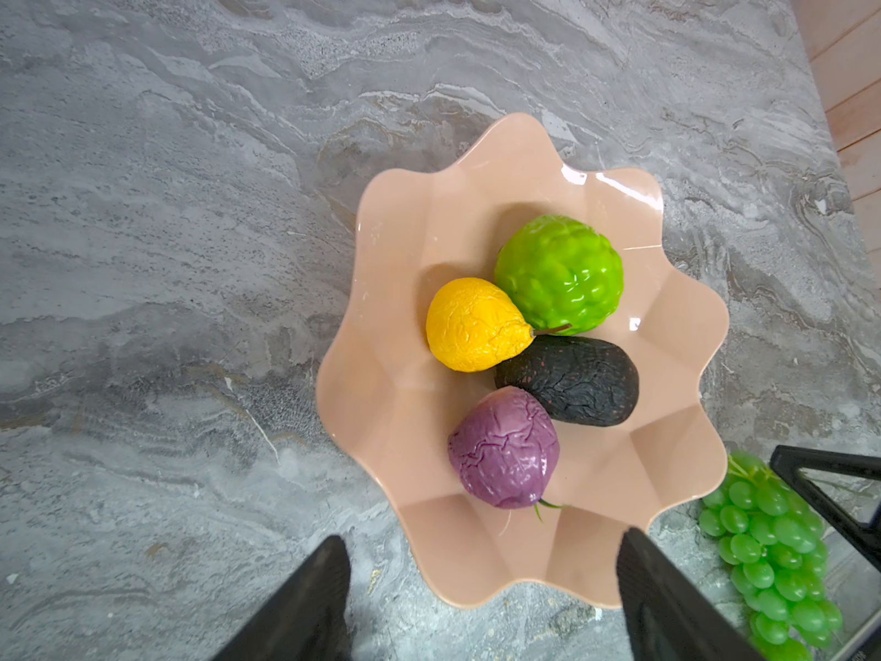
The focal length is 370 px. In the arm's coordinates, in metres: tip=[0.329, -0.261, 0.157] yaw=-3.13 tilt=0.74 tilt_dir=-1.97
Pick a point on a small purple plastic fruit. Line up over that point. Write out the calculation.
Small purple plastic fruit: pixel (502, 442)
Going straight down, the gripper lands at: (411, 490)
Offset right in the image ≈ 0.038 m
Offset up in the image ≈ 0.022 m
Image right, in the arm's axes = (cos(yaw), sin(yaw)) = (cos(-3.13), sin(-3.13)) = (-1.000, -0.012)
Image up, in the arm's axes = (-sin(yaw), cos(yaw)) = (0.012, -1.000)
Move = offset right × image right + offset up × image up = 0.038 × (-1.000, -0.012) + 0.022 × (0.012, -1.000) = (-0.038, -0.022) m
Target = tip + move = (0.329, -0.261) + (-0.038, -0.022) = (0.291, -0.283) m
Distance to move = √((-0.038)² + (-0.022)²) = 0.044 m
Lined up to begin with (within 0.02 m)? 0.044 ≥ 0.02, so no
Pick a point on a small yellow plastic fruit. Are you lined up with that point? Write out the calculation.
Small yellow plastic fruit: pixel (480, 331)
Going straight down, the gripper lands at: (411, 490)
Offset right in the image ≈ 0.031 m
Offset up in the image ≈ 0.074 m
Image right, in the arm's axes = (cos(yaw), sin(yaw)) = (cos(-3.13), sin(-3.13)) = (-1.000, -0.012)
Image up, in the arm's axes = (-sin(yaw), cos(yaw)) = (0.012, -1.000)
Move = offset right × image right + offset up × image up = 0.031 × (-1.000, -0.012) + 0.074 × (0.012, -1.000) = (-0.030, -0.074) m
Target = tip + move = (0.329, -0.261) + (-0.030, -0.074) = (0.299, -0.335) m
Distance to move = √((-0.030)² + (-0.074)²) = 0.080 m
Lined up (within 0.02 m)? 0.080 ≥ 0.02, so no
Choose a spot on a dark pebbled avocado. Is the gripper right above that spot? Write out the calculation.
Dark pebbled avocado: pixel (579, 375)
Going straight down, the gripper lands at: (411, 490)
Offset right in the image ≈ 0.094 m
Offset up in the image ≈ 0.055 m
Image right, in the arm's axes = (cos(yaw), sin(yaw)) = (cos(-3.13), sin(-3.13)) = (-1.000, -0.012)
Image up, in the arm's axes = (-sin(yaw), cos(yaw)) = (0.012, -1.000)
Move = offset right × image right + offset up × image up = 0.094 × (-1.000, -0.012) + 0.055 × (0.012, -1.000) = (-0.093, -0.056) m
Target = tip + move = (0.329, -0.261) + (-0.093, -0.056) = (0.236, -0.317) m
Distance to move = √((-0.093)² + (-0.056)²) = 0.109 m
Lined up (within 0.02 m)? 0.109 ≥ 0.02, so no
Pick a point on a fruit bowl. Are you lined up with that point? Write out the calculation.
Fruit bowl: pixel (436, 223)
Going straight down, the gripper lands at: (411, 490)
Offset right in the image ≈ 0.011 m
Offset up in the image ≈ 0.137 m
Image right, in the arm's axes = (cos(yaw), sin(yaw)) = (cos(-3.13), sin(-3.13)) = (-1.000, -0.012)
Image up, in the arm's axes = (-sin(yaw), cos(yaw)) = (0.012, -1.000)
Move = offset right × image right + offset up × image up = 0.011 × (-1.000, -0.012) + 0.137 × (0.012, -1.000) = (-0.009, -0.137) m
Target = tip + move = (0.329, -0.261) + (-0.009, -0.137) = (0.320, -0.398) m
Distance to move = √((-0.009)² + (-0.137)²) = 0.137 m
Lined up (within 0.02 m)? 0.137 ≥ 0.02, so no
